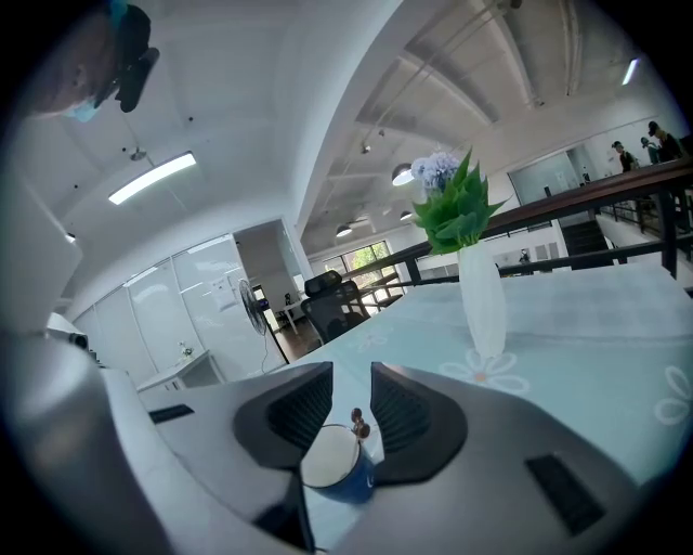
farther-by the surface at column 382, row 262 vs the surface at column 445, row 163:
106 centimeters
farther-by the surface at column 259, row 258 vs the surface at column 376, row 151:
61 centimeters
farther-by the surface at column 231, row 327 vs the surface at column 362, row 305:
79 centimeters
